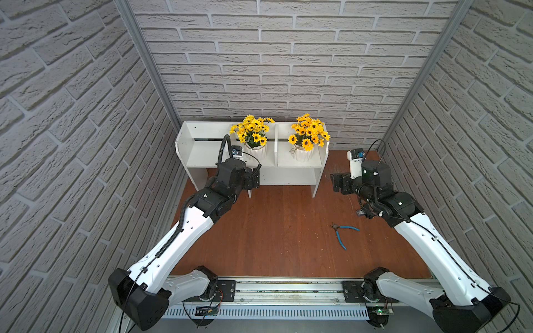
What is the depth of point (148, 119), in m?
0.880
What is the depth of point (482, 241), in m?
0.652
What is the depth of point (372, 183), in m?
0.532
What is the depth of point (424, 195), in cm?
90.1
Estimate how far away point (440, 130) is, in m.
0.818
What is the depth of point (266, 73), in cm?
92.6
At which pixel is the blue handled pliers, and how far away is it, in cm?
(336, 227), 91.7 cm
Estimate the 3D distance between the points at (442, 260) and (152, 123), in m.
1.100
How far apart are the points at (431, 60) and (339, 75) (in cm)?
36.9
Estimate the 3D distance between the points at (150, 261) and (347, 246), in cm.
74.9
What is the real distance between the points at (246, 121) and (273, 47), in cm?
35.7
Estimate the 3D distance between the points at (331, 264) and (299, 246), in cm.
14.8
